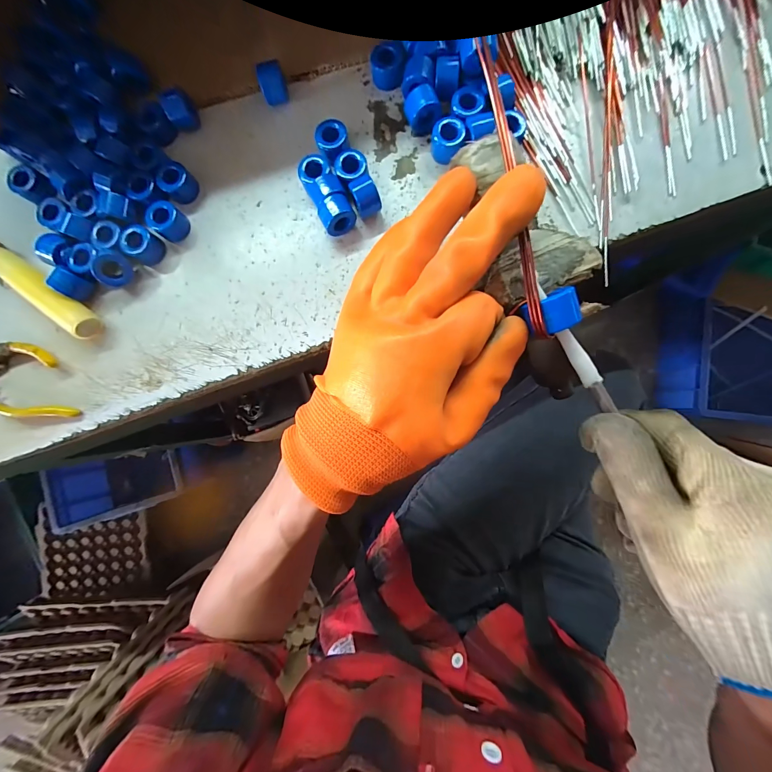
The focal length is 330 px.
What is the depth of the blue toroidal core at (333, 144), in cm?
28.4
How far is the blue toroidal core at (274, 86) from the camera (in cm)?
28.6
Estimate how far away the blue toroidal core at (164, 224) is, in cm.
28.6
